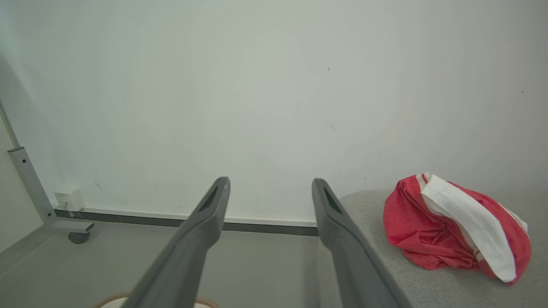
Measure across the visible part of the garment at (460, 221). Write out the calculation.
Real span ≈ 10.5 cm
Edges: (442, 268), (473, 191)
Span in the image = √((473 − 442)² + (268 − 191)²) = 83 px
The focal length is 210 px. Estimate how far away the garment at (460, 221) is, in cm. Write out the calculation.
Distance from the camera = focal length × real span ÷ span in the image = 210 × 10.5 ÷ 83 = 26.6 cm
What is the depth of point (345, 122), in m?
0.632
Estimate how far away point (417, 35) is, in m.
0.519
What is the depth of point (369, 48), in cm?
54.5
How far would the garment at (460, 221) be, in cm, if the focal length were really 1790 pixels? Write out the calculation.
Distance from the camera = focal length × real span ÷ span in the image = 1790 × 10.5 ÷ 83 = 226.4 cm
